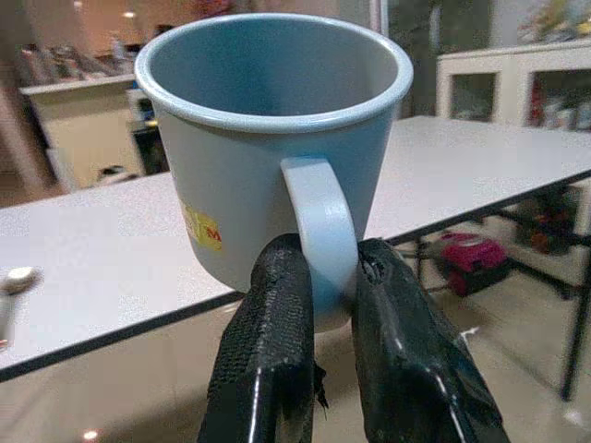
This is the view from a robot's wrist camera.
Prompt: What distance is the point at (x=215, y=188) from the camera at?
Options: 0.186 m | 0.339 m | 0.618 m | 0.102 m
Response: 0.102 m

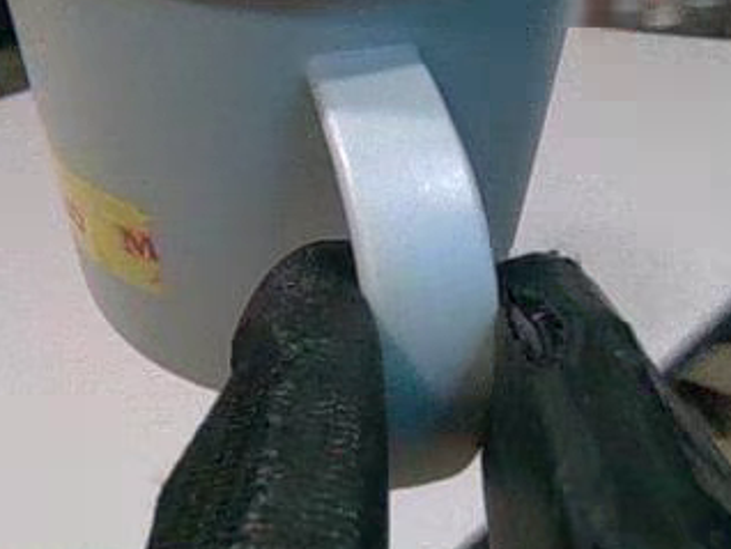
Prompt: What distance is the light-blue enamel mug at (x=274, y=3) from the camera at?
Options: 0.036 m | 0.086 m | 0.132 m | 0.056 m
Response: 0.086 m

